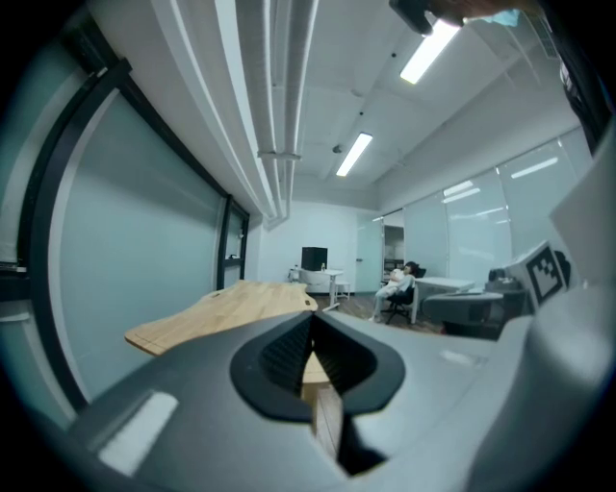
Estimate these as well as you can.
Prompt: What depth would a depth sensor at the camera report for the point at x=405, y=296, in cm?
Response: 206 centimeters

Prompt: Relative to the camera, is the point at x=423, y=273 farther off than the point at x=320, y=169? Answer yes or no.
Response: no

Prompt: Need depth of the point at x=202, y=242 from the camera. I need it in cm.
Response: 134 centimeters

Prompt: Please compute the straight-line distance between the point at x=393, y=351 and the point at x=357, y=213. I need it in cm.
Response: 462 centimeters

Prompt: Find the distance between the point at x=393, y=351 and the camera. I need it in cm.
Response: 5 centimeters

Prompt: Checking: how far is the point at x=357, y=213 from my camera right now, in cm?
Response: 434 centimeters

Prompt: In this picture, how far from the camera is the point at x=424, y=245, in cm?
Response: 264 centimeters

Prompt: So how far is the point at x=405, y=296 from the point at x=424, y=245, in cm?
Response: 135 centimeters

